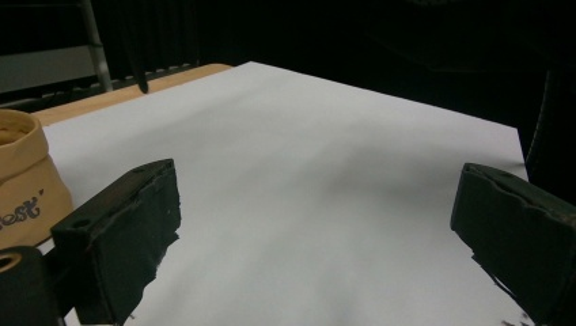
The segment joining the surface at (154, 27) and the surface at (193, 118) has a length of 209.0cm.
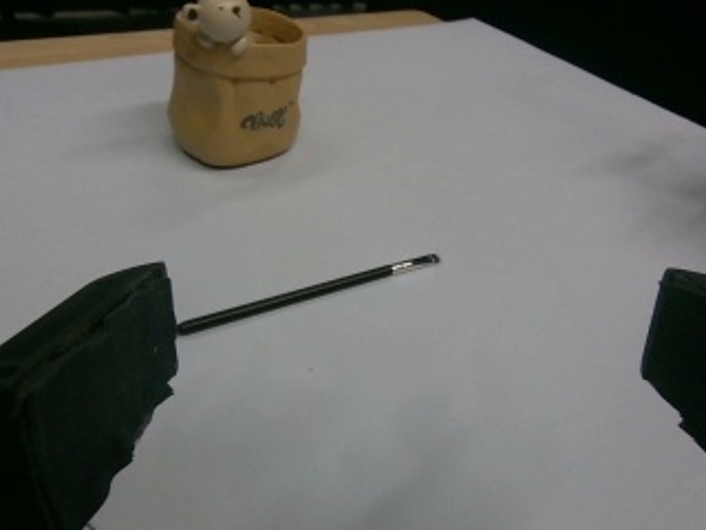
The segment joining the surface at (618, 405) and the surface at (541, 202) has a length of 17.1cm.
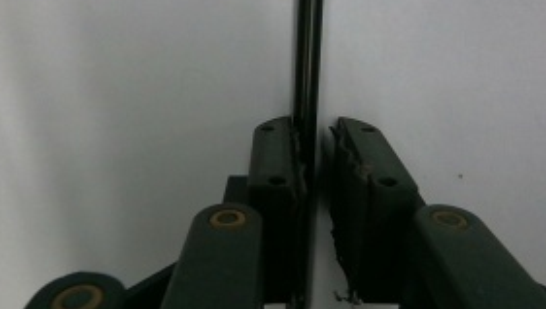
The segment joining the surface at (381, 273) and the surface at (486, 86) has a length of 5.3cm.
